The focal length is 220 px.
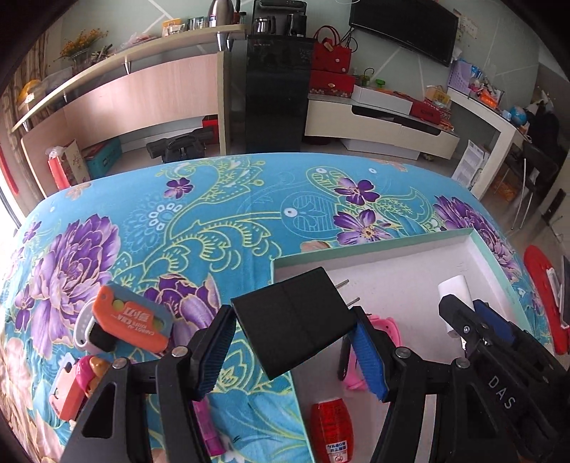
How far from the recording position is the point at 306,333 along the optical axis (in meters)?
0.092

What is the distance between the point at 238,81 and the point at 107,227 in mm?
1272

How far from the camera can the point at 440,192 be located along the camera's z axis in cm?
32.2

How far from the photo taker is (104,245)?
201 mm

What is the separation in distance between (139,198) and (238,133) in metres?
1.220

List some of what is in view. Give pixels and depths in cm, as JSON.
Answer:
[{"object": "soft printed floral cloth", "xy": [220, 210], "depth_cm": 24.5}, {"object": "matt black plastic charger", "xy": [293, 322], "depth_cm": 9.5}]

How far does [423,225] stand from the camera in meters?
0.265

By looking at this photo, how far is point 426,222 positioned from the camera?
0.269m

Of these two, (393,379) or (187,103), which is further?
(187,103)

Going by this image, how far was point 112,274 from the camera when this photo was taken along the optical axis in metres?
0.180

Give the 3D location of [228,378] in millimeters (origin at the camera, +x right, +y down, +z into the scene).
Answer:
(-47, 98, 143)

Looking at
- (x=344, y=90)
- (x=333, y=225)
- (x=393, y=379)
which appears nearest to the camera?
(x=393, y=379)

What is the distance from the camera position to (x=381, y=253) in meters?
0.211

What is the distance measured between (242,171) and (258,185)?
0.040 m

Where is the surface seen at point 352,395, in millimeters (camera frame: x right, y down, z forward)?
(48, 111, 137)

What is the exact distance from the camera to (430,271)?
216mm

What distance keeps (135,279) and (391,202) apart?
33.4 cm
